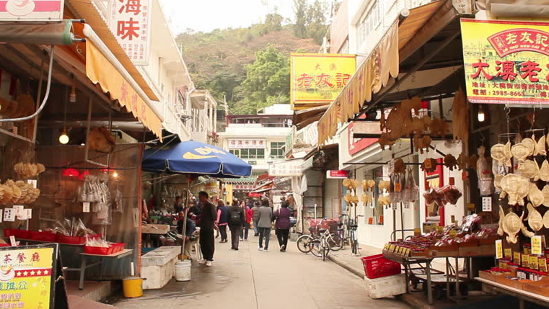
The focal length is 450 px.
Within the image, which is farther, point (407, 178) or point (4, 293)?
point (407, 178)

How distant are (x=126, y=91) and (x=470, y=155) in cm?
603

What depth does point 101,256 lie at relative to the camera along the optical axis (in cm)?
750

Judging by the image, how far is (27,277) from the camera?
4310 millimetres

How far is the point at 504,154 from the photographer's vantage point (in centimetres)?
486

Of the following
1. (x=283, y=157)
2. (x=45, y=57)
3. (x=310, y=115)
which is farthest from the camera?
(x=283, y=157)

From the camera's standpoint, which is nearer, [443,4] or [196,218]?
[443,4]

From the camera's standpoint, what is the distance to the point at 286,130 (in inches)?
2093

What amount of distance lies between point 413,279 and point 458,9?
5617mm

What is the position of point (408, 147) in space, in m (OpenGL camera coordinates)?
(4.09, 0.22, -13.83)

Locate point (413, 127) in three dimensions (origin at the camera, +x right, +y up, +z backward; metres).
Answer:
(2.34, 0.45, -7.62)

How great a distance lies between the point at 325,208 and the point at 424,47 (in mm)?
20891

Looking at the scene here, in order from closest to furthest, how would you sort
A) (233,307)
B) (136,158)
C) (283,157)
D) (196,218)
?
(233,307)
(136,158)
(196,218)
(283,157)

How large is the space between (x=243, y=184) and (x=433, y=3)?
51.9 metres

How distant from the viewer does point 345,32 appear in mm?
22082

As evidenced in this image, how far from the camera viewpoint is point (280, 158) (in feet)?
173

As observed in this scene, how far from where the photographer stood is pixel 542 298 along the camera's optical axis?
4.37 m

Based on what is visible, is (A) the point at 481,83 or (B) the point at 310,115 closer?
(A) the point at 481,83

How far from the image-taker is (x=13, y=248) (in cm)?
433

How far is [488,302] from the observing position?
20.8ft

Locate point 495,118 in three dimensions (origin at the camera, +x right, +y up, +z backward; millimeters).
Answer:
(3397, 553, -6965)

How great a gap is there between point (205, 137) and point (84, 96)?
2365cm

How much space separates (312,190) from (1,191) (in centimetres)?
2234
